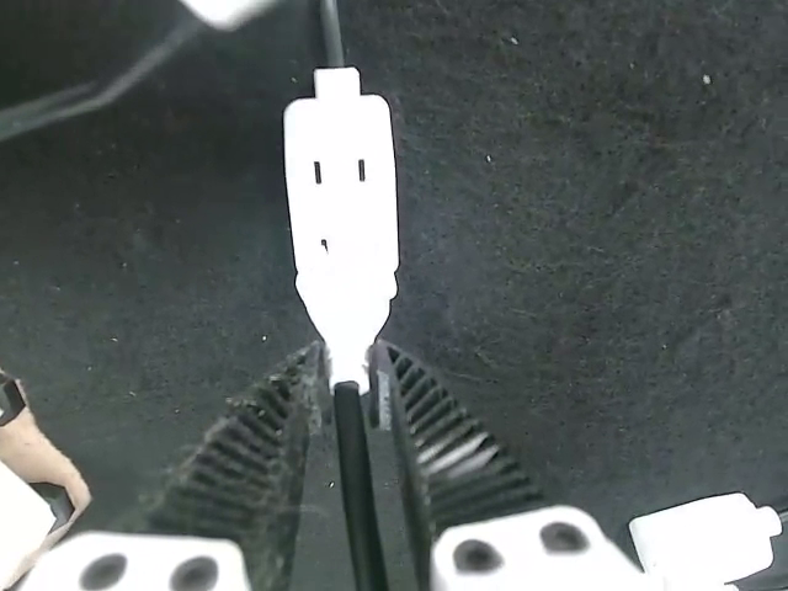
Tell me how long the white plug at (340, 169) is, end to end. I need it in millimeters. It's 83mm long.
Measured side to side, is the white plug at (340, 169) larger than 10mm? yes
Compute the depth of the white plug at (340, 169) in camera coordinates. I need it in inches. Roughly 6in from the viewpoint.
